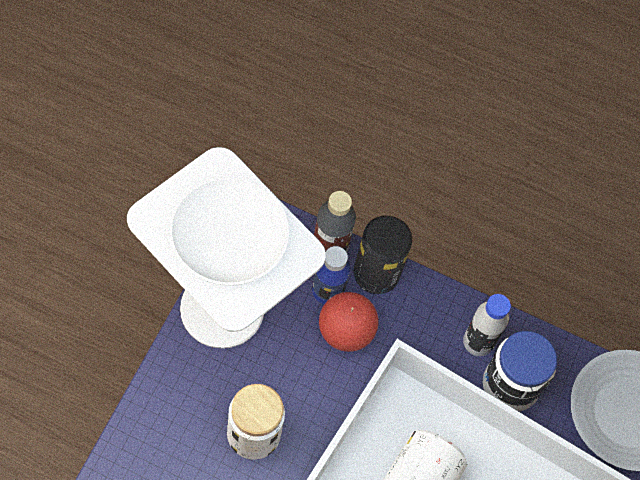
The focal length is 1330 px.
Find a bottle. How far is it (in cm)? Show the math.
Position in the image: (335, 221)
Endpoints: (317, 218), (353, 225)
Apparent span = √((353 - 317)² + (225 - 218)²) = 37 px
Physical span ≈ 4.9 cm
Distance from the camera = focal length × physical span / apparent span = 1330 × 4.9 / 37 = 176.1 cm
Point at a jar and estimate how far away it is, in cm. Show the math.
Position in the image: (520, 369)
Endpoints: (496, 353), (547, 384)
Apparent span = √((547 - 496)² + (384 - 353)²) = 60 px
Physical span ≈ 7.6 cm
Distance from the camera = focal length × physical span / apparent span = 1330 × 7.6 / 60 = 168.5 cm
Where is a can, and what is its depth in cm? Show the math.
Position in the image: (382, 254)
Endpoints: (359, 247), (405, 262)
Apparent span = √((405 - 359)² + (262 - 247)²) = 48 px
Physical span ≈ 6.4 cm
Distance from the camera = focal length × physical span / apparent span = 1330 × 6.4 / 48 = 177.3 cm
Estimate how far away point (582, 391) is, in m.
1.793
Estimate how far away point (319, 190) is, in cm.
274.8
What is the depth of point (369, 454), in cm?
174.2
